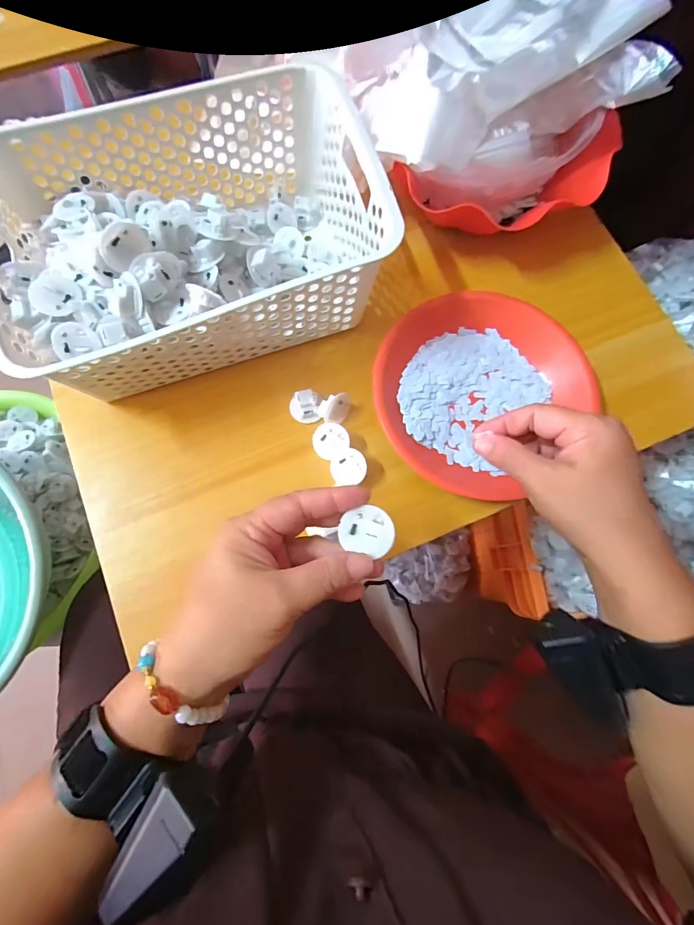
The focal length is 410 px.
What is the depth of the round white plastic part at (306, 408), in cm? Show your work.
Edges: (306, 388), (306, 424)
True span: about 3.3 cm
Span in the image = 424 - 388 = 36 px
Distance = focal length * true span / span in the image = 410 * 3.3 / 36 = 37.6 cm
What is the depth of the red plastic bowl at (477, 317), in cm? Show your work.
Edges: (372, 399), (603, 399)
True span: about 21.1 cm
Span in the image = 603 - 372 = 231 px
Distance = focal length * true span / span in the image = 410 * 21.1 / 231 = 37.5 cm
